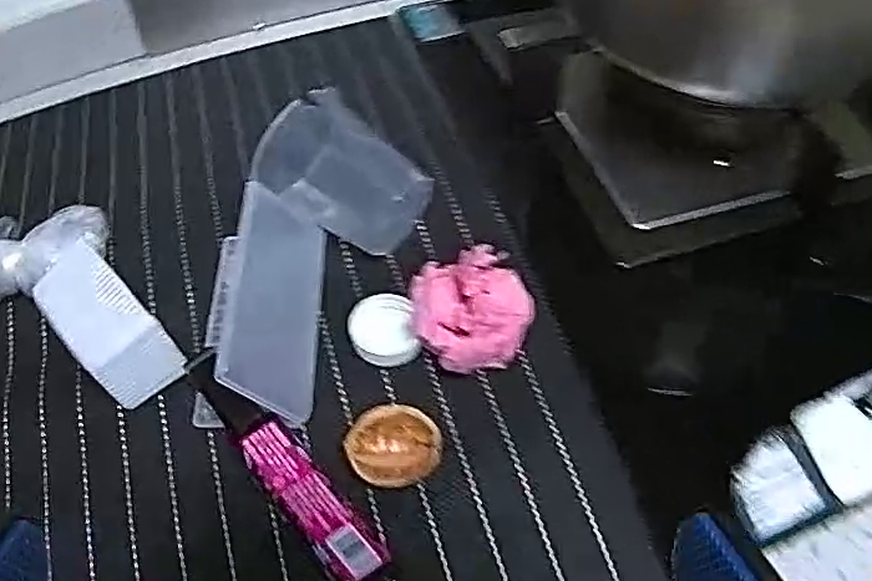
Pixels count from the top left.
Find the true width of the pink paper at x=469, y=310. 50 mm
